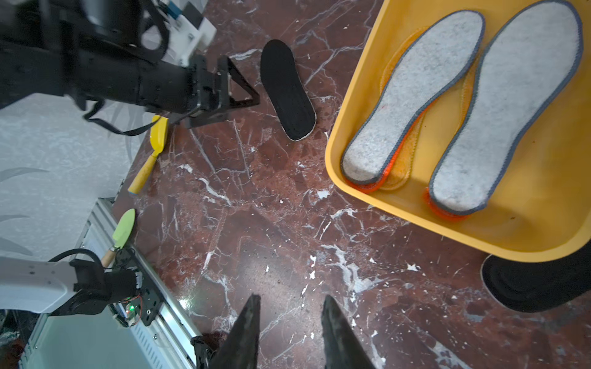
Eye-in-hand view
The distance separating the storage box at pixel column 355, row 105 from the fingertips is 27.2 cm.
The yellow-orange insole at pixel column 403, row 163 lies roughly 26.5 cm from the fingertips.
